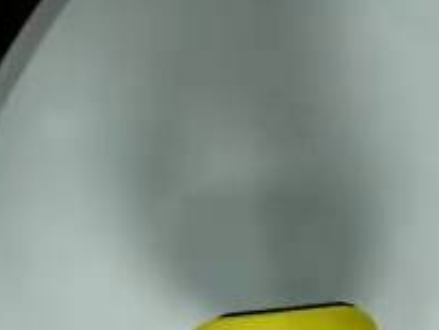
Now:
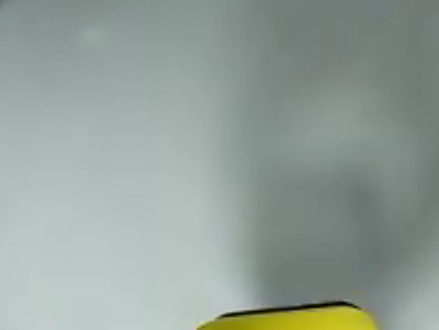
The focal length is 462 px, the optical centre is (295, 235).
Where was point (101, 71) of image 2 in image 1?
[193, 79]
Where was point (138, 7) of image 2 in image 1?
[209, 11]
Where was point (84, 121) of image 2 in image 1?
[193, 134]
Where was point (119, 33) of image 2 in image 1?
[198, 40]
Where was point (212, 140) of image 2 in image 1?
[342, 112]
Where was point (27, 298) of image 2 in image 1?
out of view
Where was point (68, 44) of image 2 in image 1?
[141, 65]
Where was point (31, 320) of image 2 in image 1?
out of view
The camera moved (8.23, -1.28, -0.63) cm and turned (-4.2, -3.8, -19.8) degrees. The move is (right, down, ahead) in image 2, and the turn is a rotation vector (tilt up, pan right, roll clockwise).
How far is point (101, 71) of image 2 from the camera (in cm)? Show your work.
Match in image 1: (193, 79)
Lens distortion: too large to triangulate
Depth ≈ 18.3 cm
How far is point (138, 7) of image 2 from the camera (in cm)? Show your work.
Match in image 1: (209, 11)
Lens distortion: too large to triangulate
Depth ≈ 18.1 cm
